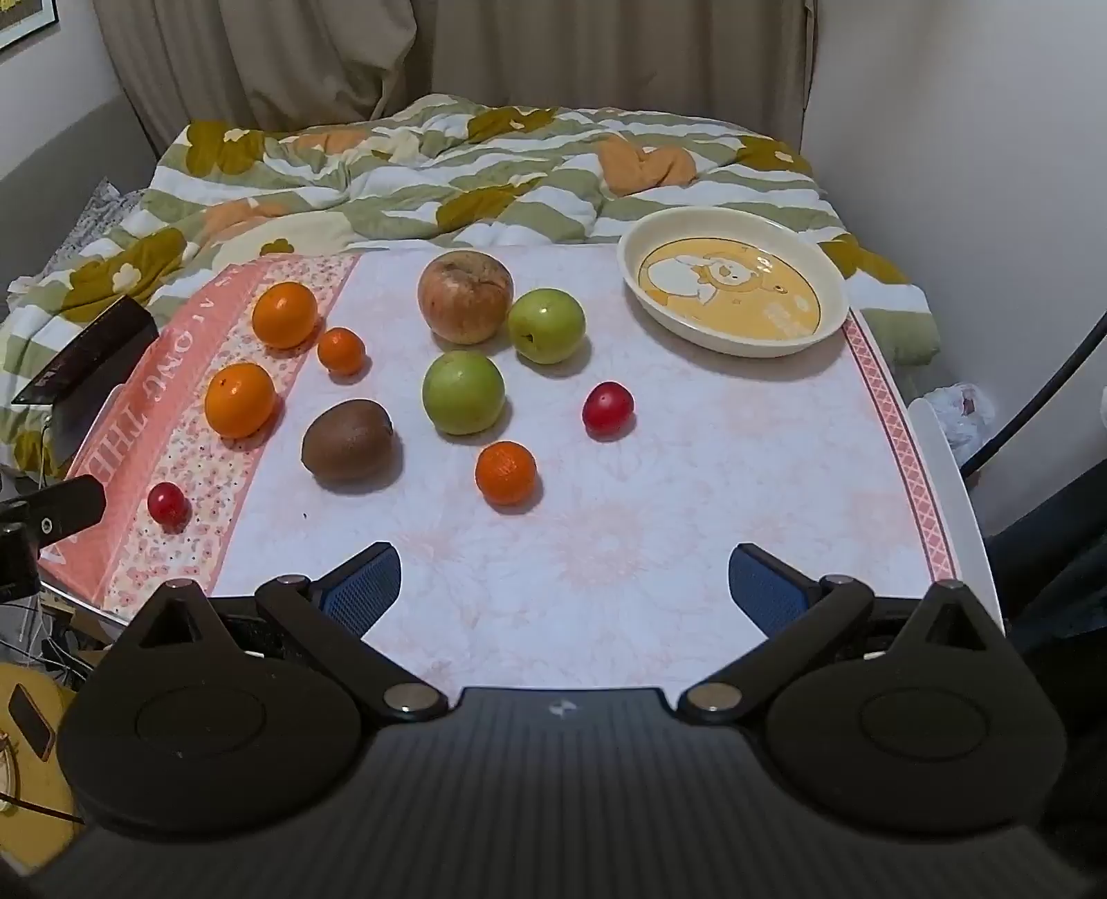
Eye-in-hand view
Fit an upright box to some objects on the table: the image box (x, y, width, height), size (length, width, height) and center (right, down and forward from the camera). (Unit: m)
- orange fruit: [475, 441, 62, 65], [0.032, 0.029, 0.028], [-0.027, 0.017, 0.298] m
- brown kiwi: [302, 399, 92, 83], [0.059, 0.041, 0.037], [-0.127, 0.001, 0.307] m
- green apple: [422, 351, 83, 84], [0.049, 0.038, 0.046], [-0.055, -0.029, 0.321] m
- red cherry tomato: [582, 382, 52, 54], [0.028, 0.026, 0.023], [0.034, -0.022, 0.327] m
- green apple: [507, 288, 79, 76], [0.051, 0.035, 0.047], [-0.006, -0.080, 0.355] m

